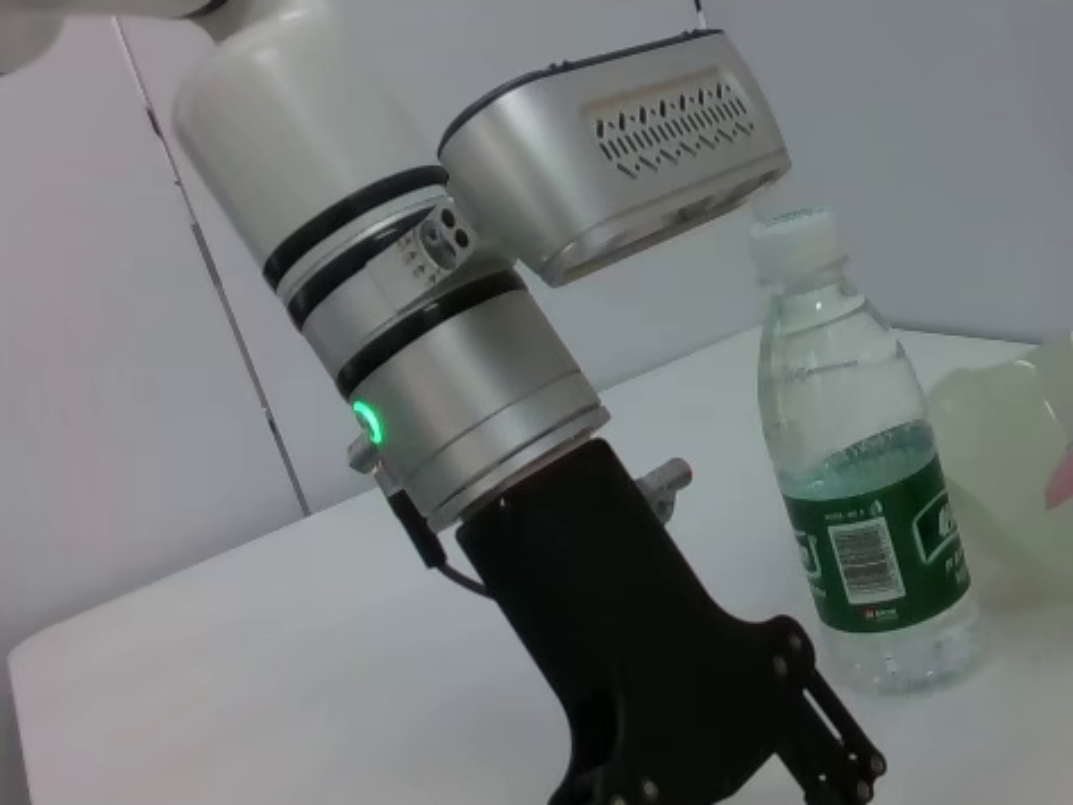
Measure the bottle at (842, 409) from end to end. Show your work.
Physical span: about 17.8 cm
Edge pixels: (789, 215), (918, 688)
Apparent span = sqrt((918 - 789)^2 + (688 - 215)^2) = 490 px
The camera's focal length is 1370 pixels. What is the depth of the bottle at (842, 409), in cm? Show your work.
Distance = focal length * physical span / apparent span = 1370 * 17.8 / 490 = 49.8 cm
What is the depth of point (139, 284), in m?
0.91
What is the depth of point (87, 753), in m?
0.66
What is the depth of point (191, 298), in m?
0.92
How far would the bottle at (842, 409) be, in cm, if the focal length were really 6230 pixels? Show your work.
Distance = focal length * physical span / apparent span = 6230 * 17.8 / 490 = 226.3 cm
